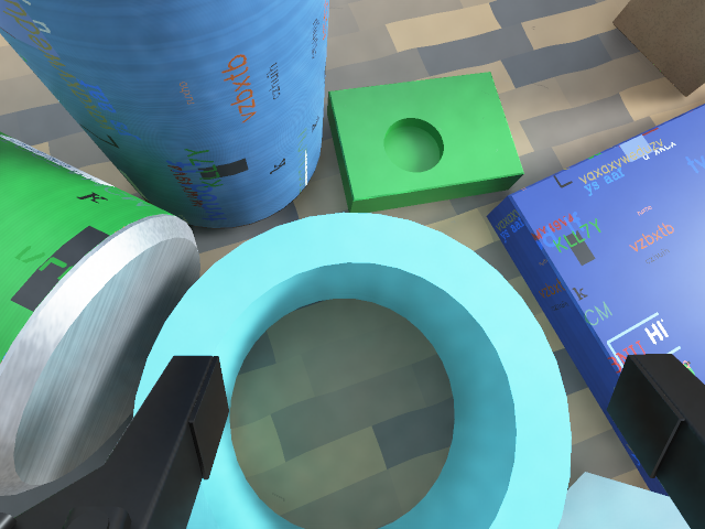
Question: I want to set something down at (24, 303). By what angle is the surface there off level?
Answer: About 6 deg.

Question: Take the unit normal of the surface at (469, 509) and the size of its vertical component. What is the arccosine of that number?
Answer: About 90 deg.

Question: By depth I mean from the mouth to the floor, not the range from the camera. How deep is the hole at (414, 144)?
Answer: About 0.5 centimeters.

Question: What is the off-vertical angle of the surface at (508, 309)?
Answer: About 90 deg.

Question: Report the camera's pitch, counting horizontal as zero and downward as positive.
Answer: About 74 deg.

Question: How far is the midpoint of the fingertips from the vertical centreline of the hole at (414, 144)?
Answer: About 8.7 centimeters.

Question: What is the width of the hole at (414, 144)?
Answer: About 2.2 centimeters.

